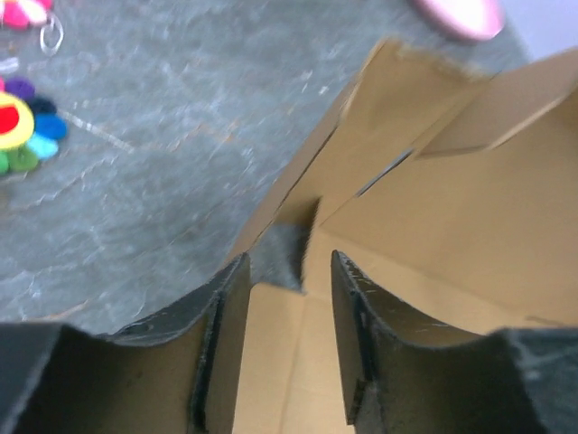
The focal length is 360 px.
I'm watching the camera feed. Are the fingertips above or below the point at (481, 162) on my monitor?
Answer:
below
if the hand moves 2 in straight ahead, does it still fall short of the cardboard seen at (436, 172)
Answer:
yep
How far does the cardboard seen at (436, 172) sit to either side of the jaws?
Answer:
right: 9 cm
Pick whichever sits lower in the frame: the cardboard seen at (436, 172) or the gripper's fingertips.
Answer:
the gripper's fingertips
